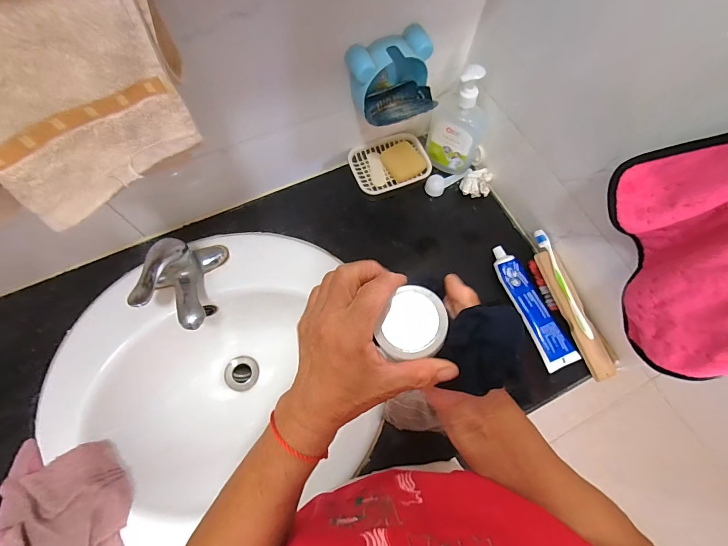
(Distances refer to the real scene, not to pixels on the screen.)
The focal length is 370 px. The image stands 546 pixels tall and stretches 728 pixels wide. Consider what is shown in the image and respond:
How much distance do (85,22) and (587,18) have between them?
469mm

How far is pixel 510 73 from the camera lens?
53.6cm

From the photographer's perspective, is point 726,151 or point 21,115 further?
point 726,151

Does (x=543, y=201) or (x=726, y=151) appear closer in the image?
(x=726, y=151)

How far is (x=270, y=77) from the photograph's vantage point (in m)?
0.498

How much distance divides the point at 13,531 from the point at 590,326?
0.831 metres

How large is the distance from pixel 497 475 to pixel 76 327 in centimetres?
61.4

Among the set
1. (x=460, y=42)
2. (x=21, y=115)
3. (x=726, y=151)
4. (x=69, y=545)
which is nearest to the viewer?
(x=21, y=115)

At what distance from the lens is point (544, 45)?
0.467 m

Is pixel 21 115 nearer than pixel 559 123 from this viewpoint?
Yes

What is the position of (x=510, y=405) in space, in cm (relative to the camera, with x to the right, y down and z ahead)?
(11.8, 10.7, 29.8)

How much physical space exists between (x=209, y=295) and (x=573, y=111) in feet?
1.926

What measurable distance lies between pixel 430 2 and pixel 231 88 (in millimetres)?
309

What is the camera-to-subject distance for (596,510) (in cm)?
29.7

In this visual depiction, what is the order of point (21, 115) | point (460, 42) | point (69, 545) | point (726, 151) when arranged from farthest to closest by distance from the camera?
1. point (460, 42)
2. point (69, 545)
3. point (726, 151)
4. point (21, 115)

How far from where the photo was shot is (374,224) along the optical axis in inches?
25.62

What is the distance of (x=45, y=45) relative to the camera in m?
0.242

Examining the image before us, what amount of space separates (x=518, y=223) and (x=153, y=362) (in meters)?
0.655

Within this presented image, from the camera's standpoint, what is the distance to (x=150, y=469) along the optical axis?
534 millimetres

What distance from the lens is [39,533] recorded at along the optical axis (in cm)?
46.9

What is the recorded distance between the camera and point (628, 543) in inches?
11.43

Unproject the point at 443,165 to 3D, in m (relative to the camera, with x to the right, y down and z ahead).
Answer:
(0.148, -0.199, 0.683)

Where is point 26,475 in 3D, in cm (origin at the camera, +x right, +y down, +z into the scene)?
(-43.4, 26.0, 47.6)
